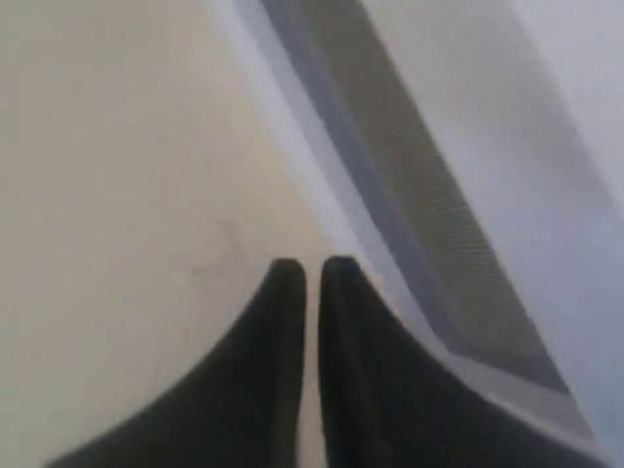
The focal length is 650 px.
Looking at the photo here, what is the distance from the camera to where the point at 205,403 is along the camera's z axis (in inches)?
3.03

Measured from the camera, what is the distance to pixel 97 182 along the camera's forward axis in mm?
342

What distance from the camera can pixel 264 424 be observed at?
74 millimetres

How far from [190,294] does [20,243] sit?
0.088m

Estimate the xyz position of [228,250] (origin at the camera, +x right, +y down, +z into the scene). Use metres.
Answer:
(-0.045, 0.009, 0.349)

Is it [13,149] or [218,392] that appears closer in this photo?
[218,392]

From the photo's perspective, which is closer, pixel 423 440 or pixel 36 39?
pixel 423 440

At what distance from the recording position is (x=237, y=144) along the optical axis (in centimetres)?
35.6

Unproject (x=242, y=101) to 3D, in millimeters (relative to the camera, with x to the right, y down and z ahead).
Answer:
(-38, -73, 359)

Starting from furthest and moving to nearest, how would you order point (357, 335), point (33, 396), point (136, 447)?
1. point (33, 396)
2. point (357, 335)
3. point (136, 447)

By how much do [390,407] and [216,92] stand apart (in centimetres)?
30.3

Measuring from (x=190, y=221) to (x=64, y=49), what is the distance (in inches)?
4.49

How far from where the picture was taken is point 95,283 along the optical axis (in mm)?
337

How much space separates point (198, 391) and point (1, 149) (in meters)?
0.301

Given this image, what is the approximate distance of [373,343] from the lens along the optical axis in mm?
94

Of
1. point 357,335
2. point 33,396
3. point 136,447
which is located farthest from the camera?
point 33,396

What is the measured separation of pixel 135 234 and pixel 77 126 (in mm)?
65

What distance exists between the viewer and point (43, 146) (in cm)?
34.0

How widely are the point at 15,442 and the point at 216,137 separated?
6.99 inches

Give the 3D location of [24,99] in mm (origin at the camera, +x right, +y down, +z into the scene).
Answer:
(-150, -71, 340)

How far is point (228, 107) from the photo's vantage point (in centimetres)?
35.7

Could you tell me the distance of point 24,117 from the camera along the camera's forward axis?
0.339 meters
